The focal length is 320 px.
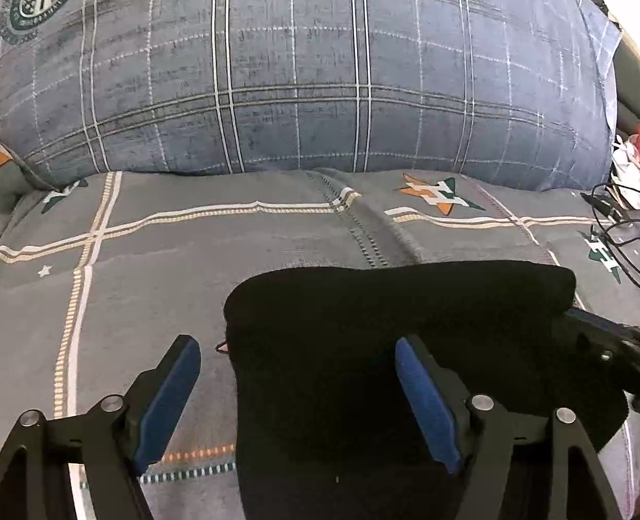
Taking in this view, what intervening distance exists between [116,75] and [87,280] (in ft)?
0.74

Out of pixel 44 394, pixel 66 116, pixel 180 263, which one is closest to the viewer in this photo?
pixel 44 394

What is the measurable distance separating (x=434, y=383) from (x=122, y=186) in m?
0.34

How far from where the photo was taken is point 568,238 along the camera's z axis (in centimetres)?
31.8

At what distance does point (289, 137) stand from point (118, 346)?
280 millimetres

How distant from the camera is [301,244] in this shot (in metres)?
0.25

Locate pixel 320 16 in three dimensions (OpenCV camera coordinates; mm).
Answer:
(6, -268, 276)

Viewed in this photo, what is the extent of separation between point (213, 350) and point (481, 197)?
35.6 cm

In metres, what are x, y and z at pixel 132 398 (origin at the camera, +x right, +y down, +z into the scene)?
(-0.052, 0.039, 0.071)

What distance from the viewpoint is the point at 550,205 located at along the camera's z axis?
39.5 cm

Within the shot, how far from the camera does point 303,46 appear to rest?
0.29 metres

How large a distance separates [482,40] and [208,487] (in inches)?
21.25

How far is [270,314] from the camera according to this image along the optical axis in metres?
0.13

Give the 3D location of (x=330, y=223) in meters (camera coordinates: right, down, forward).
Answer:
(0.009, -0.032, 0.274)

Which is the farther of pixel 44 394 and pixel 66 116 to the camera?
pixel 66 116

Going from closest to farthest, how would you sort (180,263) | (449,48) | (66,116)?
(180,263)
(66,116)
(449,48)

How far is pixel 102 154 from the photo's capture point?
28.4 cm

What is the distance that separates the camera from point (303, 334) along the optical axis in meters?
0.13

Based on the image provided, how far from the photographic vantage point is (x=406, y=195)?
1.109 ft

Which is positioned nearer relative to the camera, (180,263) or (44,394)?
(44,394)

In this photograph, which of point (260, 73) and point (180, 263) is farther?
point (260, 73)

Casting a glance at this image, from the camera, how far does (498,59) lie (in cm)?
33.5

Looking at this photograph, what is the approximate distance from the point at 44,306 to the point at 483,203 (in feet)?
1.51
